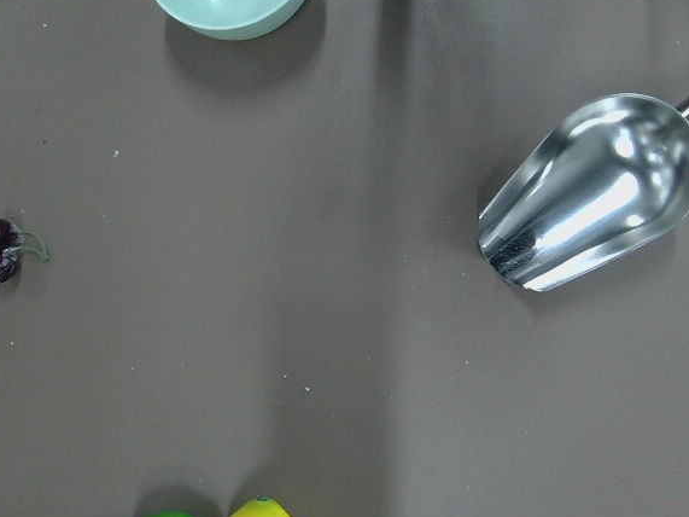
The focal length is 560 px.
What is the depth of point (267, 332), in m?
0.424
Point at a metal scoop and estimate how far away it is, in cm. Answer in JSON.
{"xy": [614, 178], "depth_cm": 37.2}
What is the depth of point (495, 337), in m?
0.397
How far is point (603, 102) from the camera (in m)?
0.370
